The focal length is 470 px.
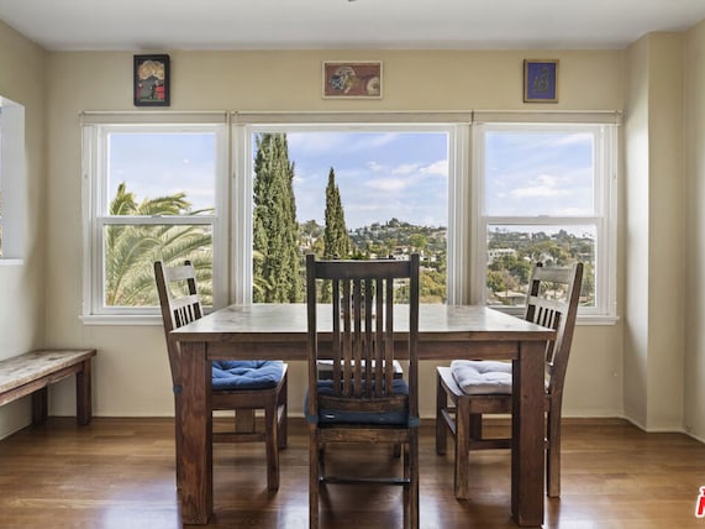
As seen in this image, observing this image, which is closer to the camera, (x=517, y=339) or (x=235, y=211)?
(x=517, y=339)

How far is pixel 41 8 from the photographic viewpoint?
2.64 m

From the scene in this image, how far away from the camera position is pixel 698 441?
269cm

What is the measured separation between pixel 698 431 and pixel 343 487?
214cm

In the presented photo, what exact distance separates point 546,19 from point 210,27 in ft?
6.48

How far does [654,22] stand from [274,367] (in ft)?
9.61

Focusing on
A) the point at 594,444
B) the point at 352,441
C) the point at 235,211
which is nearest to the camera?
the point at 352,441

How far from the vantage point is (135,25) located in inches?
111

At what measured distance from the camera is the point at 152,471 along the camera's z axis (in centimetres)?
236

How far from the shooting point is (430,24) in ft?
9.15

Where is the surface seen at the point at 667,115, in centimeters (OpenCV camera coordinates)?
(192, -91, 284)

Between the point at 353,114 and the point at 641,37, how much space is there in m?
1.85

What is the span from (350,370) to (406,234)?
5.48 ft

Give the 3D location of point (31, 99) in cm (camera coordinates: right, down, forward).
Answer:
(-203, -104, 302)

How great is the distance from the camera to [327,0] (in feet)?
8.33

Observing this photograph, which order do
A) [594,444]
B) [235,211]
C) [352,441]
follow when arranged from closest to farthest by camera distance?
[352,441] < [594,444] < [235,211]

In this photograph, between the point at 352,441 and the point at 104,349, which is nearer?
the point at 352,441

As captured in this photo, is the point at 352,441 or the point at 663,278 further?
the point at 663,278

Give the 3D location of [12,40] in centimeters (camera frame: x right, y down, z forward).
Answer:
(-203, -134, 286)

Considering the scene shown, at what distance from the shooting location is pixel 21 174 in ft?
9.70

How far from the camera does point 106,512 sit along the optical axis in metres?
1.98

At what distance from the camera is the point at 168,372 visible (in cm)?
315

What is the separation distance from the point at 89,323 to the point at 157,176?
42.3 inches
